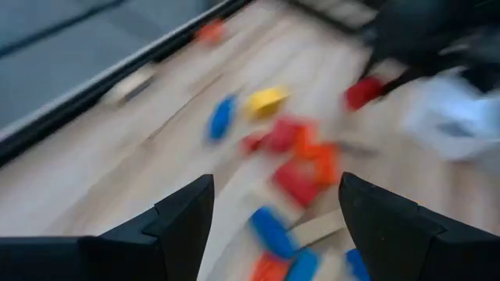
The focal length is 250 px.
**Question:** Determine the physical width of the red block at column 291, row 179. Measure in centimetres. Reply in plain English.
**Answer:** The red block at column 291, row 179 has a width of 4cm.

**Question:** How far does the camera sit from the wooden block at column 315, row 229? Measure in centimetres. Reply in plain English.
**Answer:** Seen from the camera, the wooden block at column 315, row 229 lies at a depth of 32cm.

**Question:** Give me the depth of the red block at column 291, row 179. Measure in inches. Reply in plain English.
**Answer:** In camera coordinates, the red block at column 291, row 179 has a depth of 13in.

